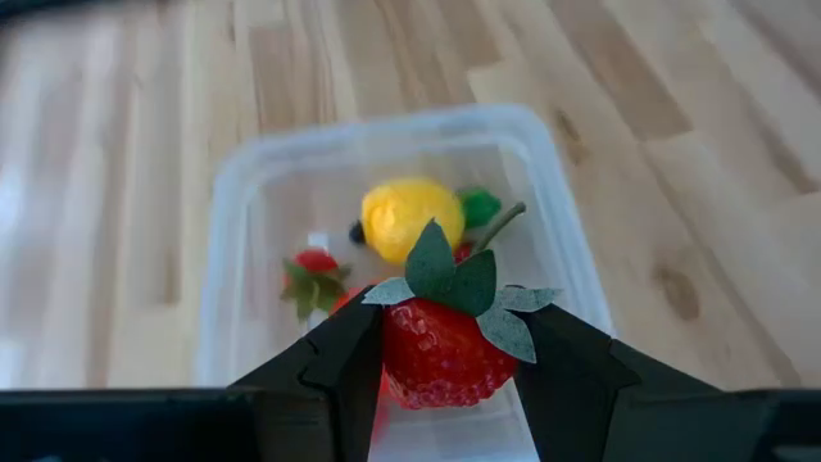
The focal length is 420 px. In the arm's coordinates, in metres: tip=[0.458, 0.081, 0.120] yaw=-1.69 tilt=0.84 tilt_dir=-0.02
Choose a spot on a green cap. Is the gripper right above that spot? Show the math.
Green cap: at (450, 272)
Spot straight below the gripper: (452, 307)
Offset right in the image ≈ 0.000 m
Offset up in the image ≈ 0.003 m
Image right, in the arm's axes = (cos(yaw), sin(yaw)) = (cos(-1.69), sin(-1.69)) = (-0.119, -0.993)
Image up, in the arm's axes = (-sin(yaw), cos(yaw)) = (0.993, -0.119)
Move = offset right × image right + offset up × image up = 0.000 × (-0.119, -0.993) + 0.003 × (0.993, -0.119) = (0.003, 0.000) m
Target = tip + move = (0.458, 0.081) + (0.003, 0.000) = (0.461, 0.081) m
Distance to move = √(0.003² + 0.000²) = 0.003 m
Lined up (within 0.02 m)? 0.003 < 0.02, so yes
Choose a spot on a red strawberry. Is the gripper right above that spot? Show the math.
Red strawberry: at (443, 357)
Spot straight below the gripper: (452, 307)
Offset right in the image ≈ -0.002 m
Offset up in the image ≈ -0.015 m
Image right, in the arm's axes = (cos(yaw), sin(yaw)) = (cos(-1.69), sin(-1.69)) = (-0.119, -0.993)
Image up, in the arm's axes = (-sin(yaw), cos(yaw)) = (0.993, -0.119)
Move = offset right × image right + offset up × image up = -0.002 × (-0.119, -0.993) + (-0.015) × (0.993, -0.119) = (-0.015, 0.004) m
Target = tip + move = (0.458, 0.081) + (-0.015, 0.004) = (0.443, 0.085) m
Distance to move = √((-0.015)² + 0.004²) = 0.016 m
Lined up (within 0.02 m)? 0.016 < 0.02, so yes
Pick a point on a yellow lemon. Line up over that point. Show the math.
Yellow lemon: at (412, 214)
Spot straight below the gripper: (452, 307)
Offset right in the image ≈ -0.020 m
Offset up in the image ≈ 0.075 m
Image right, in the arm's axes = (cos(yaw), sin(yaw)) = (cos(-1.69), sin(-1.69)) = (-0.119, -0.993)
Image up, in the arm's axes = (-sin(yaw), cos(yaw)) = (0.993, -0.119)
Move = offset right × image right + offset up × image up = -0.020 × (-0.119, -0.993) + 0.075 × (0.993, -0.119) = (0.077, 0.011) m
Target = tip + move = (0.458, 0.081) + (0.077, 0.011) = (0.535, 0.092) m
Distance to move = √(0.077² + 0.011²) = 0.078 m
Lined up before the move (within 0.02 m)? 0.078 ≥ 0.02, so no
